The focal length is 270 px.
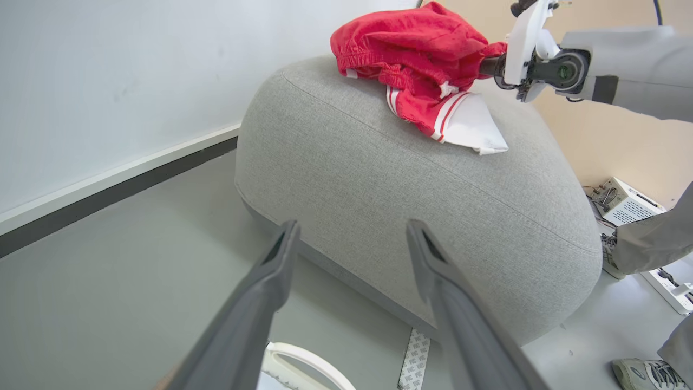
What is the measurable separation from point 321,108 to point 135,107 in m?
0.340

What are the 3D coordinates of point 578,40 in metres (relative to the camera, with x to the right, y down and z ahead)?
(0.271, -0.195, 0.289)

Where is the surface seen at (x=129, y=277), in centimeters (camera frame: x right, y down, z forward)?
(-35.2, 11.4, 41.3)

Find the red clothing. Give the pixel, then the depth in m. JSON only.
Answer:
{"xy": [417, 49], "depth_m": 0.337}

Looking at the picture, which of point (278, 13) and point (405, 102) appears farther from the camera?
point (278, 13)

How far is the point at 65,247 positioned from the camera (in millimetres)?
406

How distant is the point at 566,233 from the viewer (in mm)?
318

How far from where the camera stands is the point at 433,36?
329 mm

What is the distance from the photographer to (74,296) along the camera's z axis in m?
0.364

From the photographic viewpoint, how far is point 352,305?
1.713 feet

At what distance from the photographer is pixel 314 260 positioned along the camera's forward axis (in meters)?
0.477

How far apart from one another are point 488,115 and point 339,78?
0.214m

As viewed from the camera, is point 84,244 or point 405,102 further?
point 84,244

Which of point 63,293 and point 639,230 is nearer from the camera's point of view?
point 63,293

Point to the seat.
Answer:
(405, 217)

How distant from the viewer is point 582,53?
287 mm

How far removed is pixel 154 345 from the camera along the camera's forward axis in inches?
14.22

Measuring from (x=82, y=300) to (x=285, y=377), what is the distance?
330 mm

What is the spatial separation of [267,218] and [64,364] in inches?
12.72
